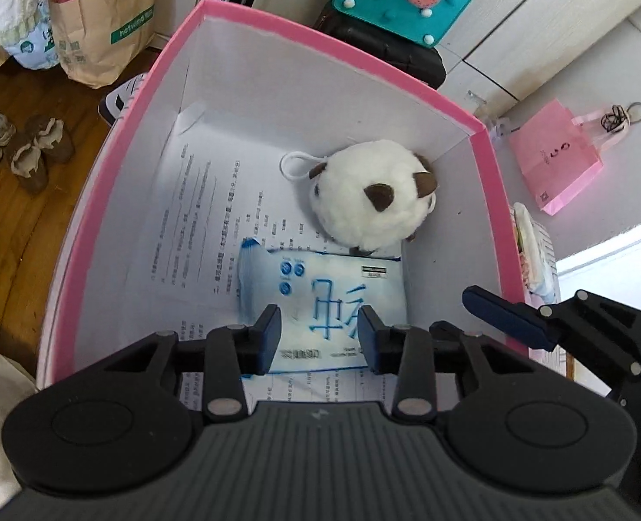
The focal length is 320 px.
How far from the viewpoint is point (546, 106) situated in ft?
2.546

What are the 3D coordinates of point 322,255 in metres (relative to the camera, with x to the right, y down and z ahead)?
(0.001, -0.004, 0.215)

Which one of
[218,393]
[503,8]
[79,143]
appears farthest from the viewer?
[79,143]

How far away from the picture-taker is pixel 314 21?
75.1cm

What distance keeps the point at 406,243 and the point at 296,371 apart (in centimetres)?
13.6

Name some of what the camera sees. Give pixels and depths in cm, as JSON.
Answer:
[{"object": "blue-and-white soft tissue pack", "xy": [325, 304], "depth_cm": 20.7}, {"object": "pink box", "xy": [120, 135], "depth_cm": 8.6}, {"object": "small pink bag", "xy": [555, 161], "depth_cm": 76.9}, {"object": "round white plush toy", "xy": [368, 196], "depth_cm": 18.4}]

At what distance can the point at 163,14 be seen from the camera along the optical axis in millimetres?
762

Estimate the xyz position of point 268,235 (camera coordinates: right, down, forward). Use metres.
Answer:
(-0.035, -0.017, 0.217)

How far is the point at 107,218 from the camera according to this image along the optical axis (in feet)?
0.308

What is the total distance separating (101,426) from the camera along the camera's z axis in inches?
1.85

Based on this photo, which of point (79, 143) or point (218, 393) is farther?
point (79, 143)

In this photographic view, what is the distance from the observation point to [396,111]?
194mm

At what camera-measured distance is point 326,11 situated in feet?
2.055

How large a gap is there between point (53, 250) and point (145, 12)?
0.705 m

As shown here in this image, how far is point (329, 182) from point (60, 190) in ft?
3.017

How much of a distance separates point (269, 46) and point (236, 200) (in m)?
0.104

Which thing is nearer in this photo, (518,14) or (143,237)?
(143,237)

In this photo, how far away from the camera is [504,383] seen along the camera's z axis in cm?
6.3
